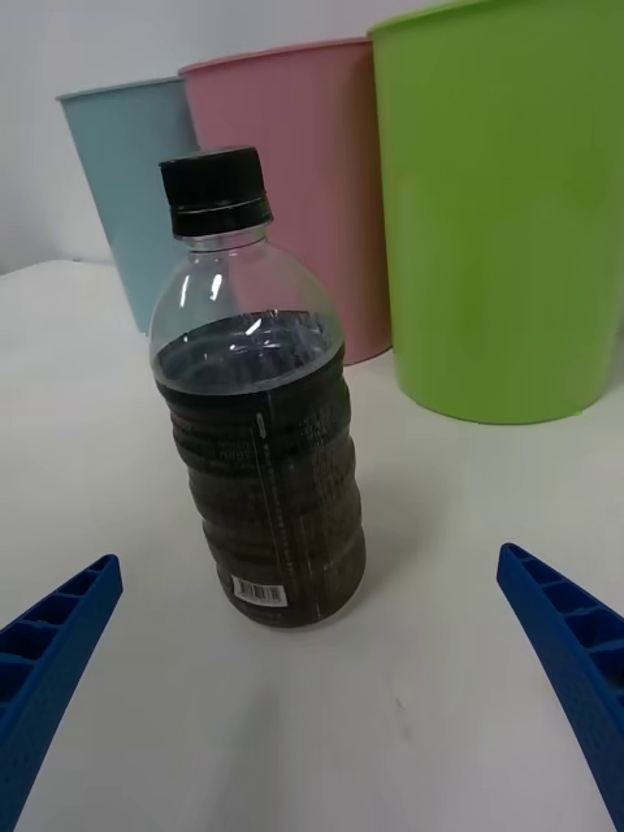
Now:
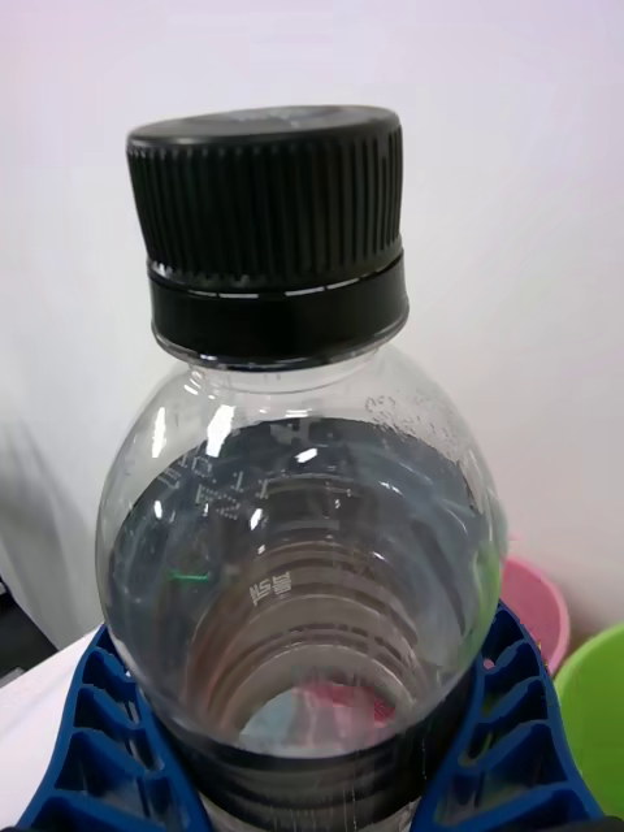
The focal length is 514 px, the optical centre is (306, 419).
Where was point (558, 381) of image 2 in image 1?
out of view
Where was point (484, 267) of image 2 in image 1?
out of view
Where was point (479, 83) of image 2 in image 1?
out of view
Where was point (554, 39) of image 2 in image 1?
out of view
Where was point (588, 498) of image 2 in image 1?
out of view
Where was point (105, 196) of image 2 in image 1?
out of view
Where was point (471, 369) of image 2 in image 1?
out of view
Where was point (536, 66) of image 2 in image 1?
out of view
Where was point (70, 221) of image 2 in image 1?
out of view
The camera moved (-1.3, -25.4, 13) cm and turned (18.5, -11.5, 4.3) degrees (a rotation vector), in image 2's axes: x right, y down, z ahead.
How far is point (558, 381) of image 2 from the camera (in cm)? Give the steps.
Same point in image 1: out of view, so can't triangulate
Depth ≈ 29.0 cm
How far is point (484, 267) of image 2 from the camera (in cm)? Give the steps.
Same point in image 1: out of view, so can't triangulate
Depth ≈ 29.8 cm
